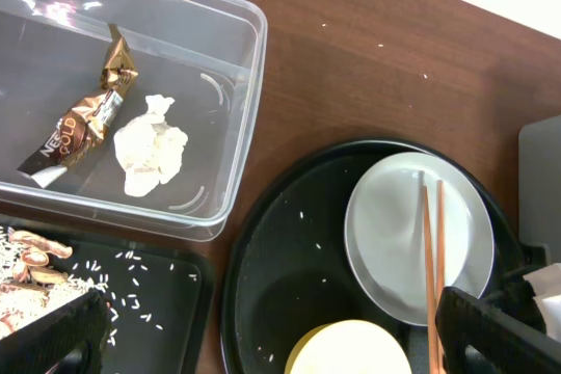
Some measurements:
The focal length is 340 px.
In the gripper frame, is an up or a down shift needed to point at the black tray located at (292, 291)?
Move the gripper down.
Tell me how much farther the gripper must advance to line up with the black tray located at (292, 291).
That'd be 19 cm.
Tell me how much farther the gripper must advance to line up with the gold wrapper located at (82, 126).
That'd be 22 cm.
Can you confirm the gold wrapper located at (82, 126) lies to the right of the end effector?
no
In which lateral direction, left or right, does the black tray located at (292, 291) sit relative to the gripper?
I'd say right.
